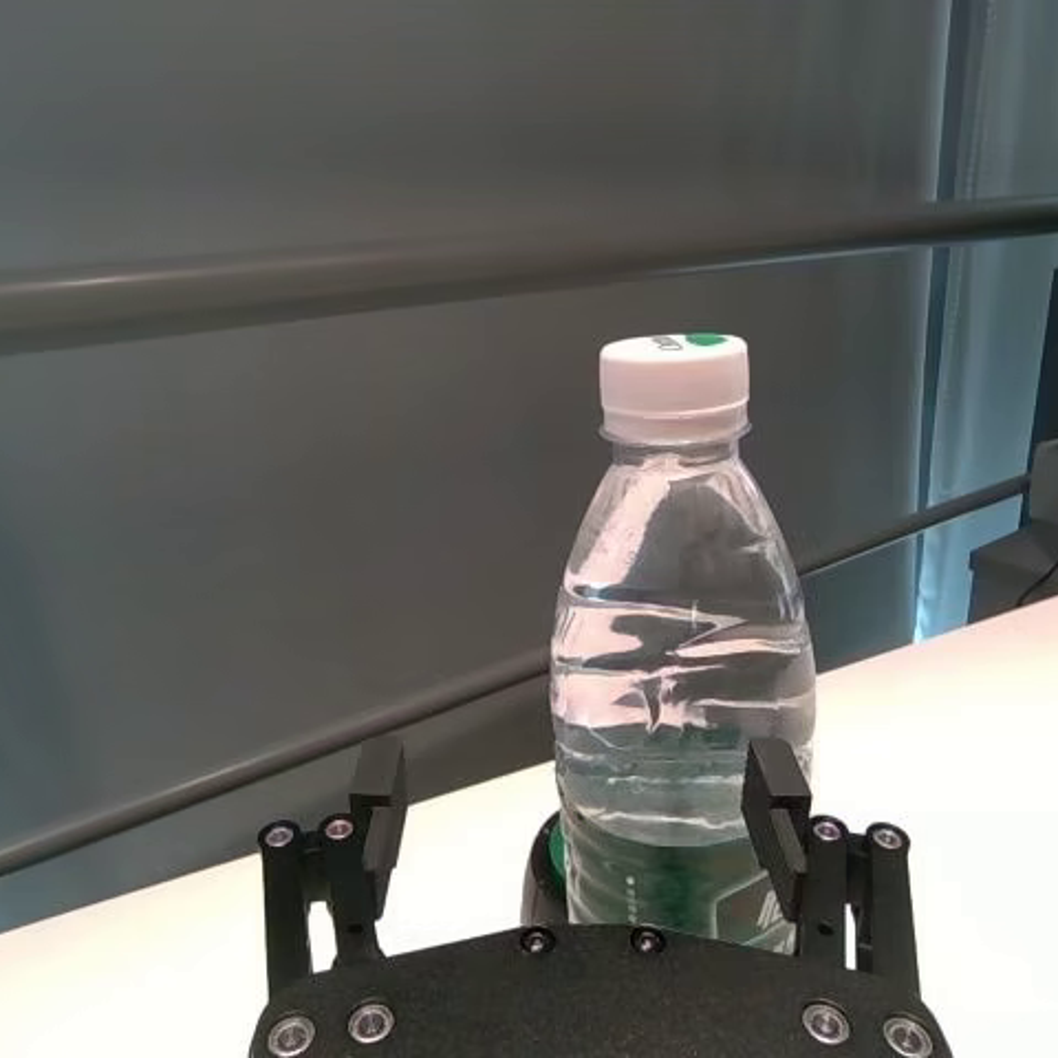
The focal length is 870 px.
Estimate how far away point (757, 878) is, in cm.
19.8
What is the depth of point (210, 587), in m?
0.812
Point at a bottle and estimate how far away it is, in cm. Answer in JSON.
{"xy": [682, 649], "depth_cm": 18.2}
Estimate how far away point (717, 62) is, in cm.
92.1
